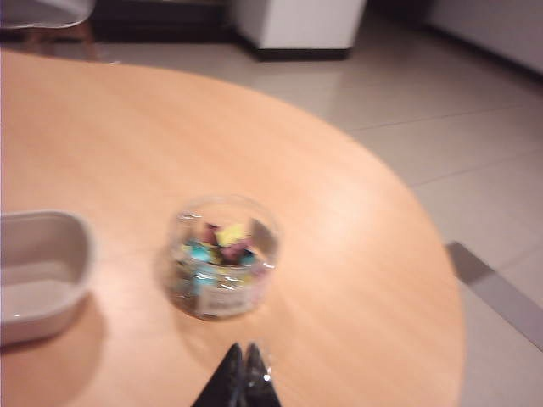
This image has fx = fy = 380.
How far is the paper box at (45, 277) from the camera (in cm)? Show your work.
Real span ≈ 10.5 cm
Opposite edges: (45, 337), (47, 211)
Span in pixels = sqrt((47 - 45)^2 + (337 - 211)^2) = 126 px
Distance = focal length * real span / span in pixels = 380 * 10.5 / 126 = 31.7 cm
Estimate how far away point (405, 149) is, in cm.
231.5
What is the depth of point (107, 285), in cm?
34.2
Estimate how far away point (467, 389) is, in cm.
113.4
